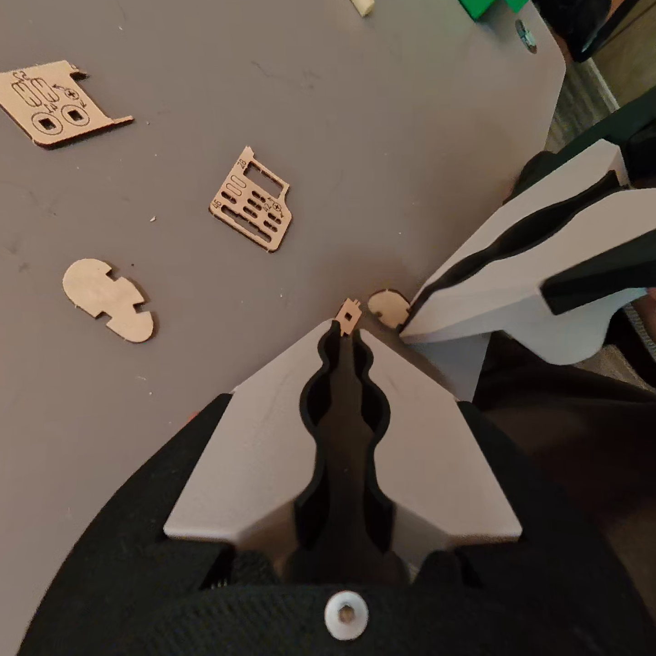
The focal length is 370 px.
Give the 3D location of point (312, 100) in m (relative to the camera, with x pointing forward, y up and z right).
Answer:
(0.196, 0.111, -0.006)

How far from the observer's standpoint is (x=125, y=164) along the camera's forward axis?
0.450ft

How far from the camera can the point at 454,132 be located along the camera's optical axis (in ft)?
0.848

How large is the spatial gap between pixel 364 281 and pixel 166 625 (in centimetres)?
14.9

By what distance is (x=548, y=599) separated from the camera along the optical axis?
0.049m

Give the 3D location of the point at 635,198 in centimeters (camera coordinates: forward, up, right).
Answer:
(10.8, 3.8, 9.2)

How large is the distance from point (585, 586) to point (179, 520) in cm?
6.8

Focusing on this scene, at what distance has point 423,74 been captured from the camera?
10.21 inches

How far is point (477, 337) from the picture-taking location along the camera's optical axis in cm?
20.9

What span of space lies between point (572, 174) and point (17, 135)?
183 mm

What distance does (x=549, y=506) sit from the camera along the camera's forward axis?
6.3cm

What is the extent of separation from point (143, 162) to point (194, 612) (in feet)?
0.462

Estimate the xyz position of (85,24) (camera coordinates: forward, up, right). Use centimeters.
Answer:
(14.6, 10.4, -8.3)

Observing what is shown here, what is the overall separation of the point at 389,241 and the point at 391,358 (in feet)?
0.329

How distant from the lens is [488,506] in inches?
2.52

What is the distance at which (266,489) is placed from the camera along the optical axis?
0.229 ft

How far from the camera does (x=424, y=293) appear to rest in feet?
0.518
